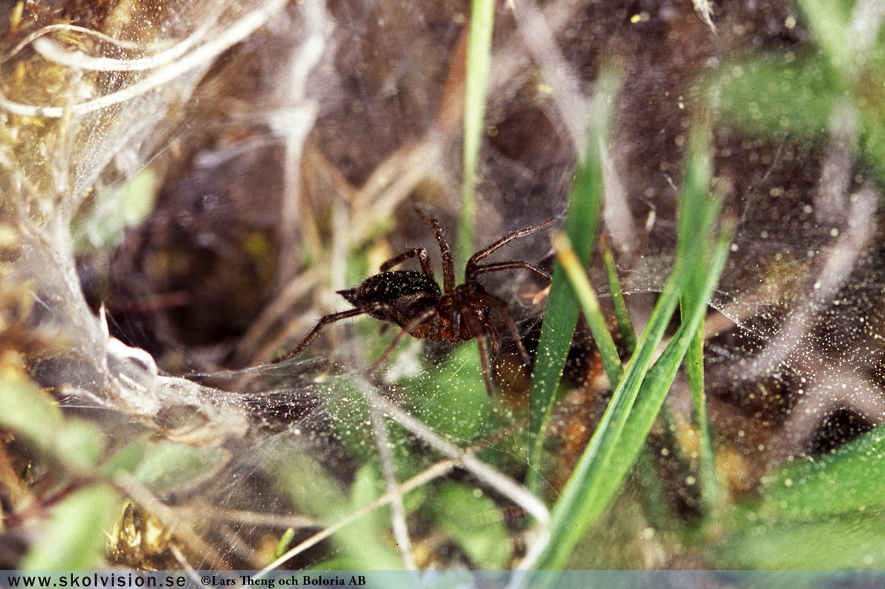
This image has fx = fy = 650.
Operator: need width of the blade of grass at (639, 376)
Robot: 0.1 inches
